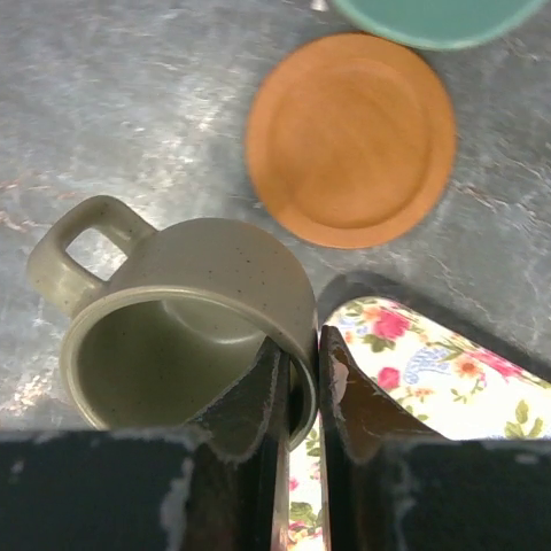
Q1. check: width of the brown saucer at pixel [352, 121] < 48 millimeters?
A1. nope

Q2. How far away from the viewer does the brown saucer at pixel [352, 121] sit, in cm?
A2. 20.8 centimeters or so.

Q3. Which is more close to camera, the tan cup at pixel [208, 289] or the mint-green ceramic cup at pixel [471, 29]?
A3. The nearer one is the tan cup.

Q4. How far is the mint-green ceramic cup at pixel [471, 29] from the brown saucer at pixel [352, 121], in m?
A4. Looks like 0.069 meters.

